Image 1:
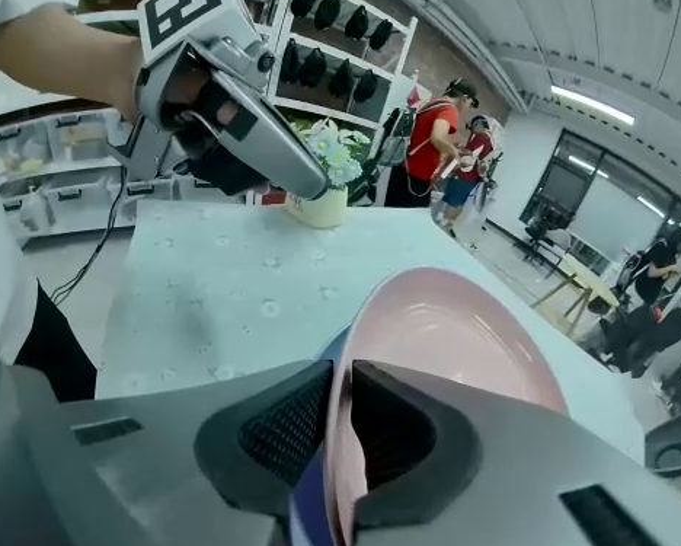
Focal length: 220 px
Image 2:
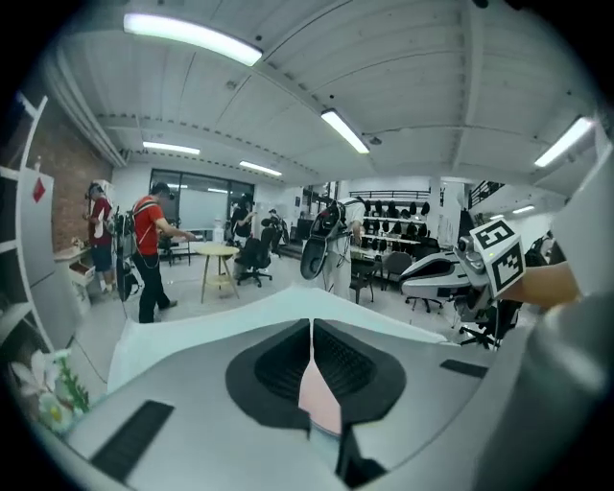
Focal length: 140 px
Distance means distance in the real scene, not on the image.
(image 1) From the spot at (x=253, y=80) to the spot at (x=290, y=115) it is 1856 millimetres.
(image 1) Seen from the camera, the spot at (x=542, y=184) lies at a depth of 3311 millimetres.
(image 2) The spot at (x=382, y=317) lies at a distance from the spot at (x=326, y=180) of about 4817 millimetres.
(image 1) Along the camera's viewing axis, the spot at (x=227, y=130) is 114 millimetres out.
